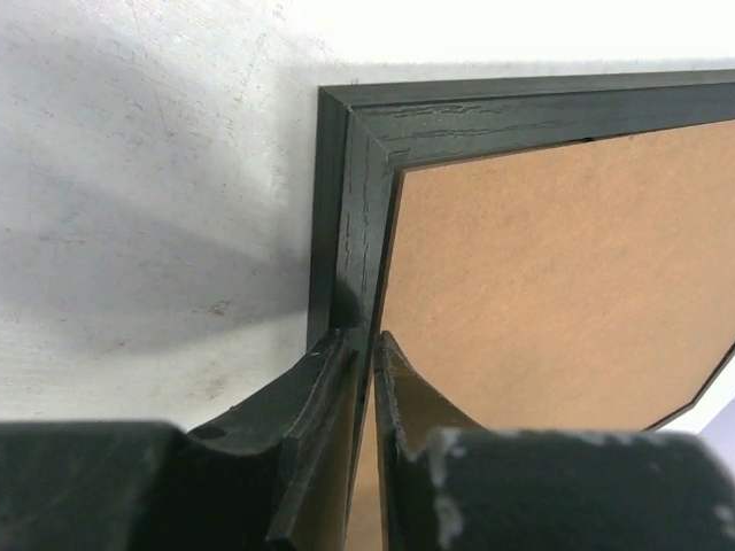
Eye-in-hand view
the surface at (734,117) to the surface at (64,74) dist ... 9.3 inches.
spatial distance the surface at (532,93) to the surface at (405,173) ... 1.8 inches.
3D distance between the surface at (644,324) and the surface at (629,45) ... 6.9 inches.
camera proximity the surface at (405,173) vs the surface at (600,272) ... The surface at (405,173).
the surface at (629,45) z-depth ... 6.4 inches.
